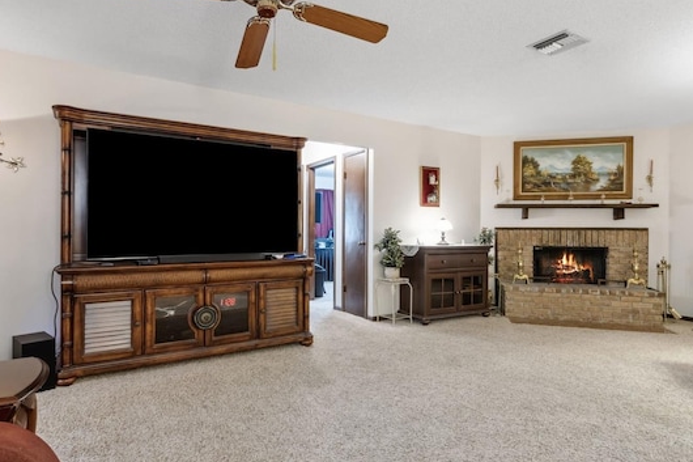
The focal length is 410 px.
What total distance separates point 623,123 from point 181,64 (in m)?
5.30

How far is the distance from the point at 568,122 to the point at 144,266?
202 inches

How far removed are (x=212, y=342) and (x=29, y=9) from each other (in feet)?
8.79

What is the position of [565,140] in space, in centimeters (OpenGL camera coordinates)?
(306, 126, -583)

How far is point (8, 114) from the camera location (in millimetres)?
3021

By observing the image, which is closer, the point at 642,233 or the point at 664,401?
the point at 664,401

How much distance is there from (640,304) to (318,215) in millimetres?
6543

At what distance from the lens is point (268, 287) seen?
12.5 ft

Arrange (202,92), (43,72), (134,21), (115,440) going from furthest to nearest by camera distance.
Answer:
(202,92) → (43,72) → (134,21) → (115,440)

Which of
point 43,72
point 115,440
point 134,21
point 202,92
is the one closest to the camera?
point 115,440

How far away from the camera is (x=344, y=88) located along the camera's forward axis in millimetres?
3933

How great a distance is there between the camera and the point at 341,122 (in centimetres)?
478

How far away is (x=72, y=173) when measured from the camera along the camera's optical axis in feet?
10.3

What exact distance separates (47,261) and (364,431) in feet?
9.00

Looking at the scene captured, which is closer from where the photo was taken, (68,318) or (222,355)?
(68,318)

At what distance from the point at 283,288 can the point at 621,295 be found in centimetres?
405

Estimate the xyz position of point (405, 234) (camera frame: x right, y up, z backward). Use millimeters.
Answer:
(772, -51, -5402)

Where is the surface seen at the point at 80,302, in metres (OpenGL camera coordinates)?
(-1.96, -0.53, -2.97)

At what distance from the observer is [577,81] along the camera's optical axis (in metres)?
3.80

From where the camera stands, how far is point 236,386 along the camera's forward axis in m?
2.91

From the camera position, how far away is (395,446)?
215cm

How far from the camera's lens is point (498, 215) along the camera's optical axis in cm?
604

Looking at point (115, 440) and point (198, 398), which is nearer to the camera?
point (115, 440)
